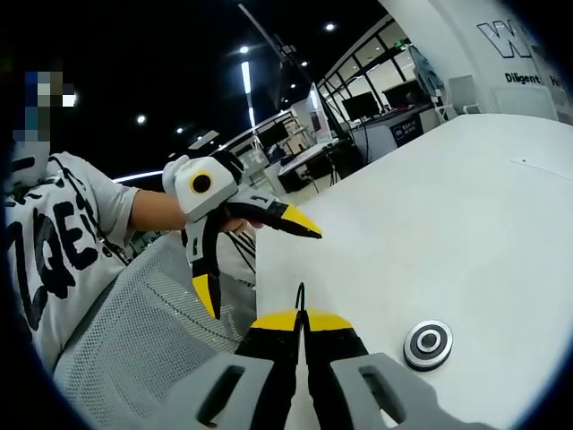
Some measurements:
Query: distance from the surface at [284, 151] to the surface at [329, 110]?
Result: 320cm
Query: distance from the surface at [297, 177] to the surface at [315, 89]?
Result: 316cm
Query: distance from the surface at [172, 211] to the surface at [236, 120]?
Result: 483cm
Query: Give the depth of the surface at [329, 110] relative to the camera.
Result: 69cm
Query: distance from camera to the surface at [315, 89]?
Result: 59cm
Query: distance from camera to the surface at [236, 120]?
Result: 421cm
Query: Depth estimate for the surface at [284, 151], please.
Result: 372cm
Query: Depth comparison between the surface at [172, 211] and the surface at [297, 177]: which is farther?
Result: the surface at [297, 177]
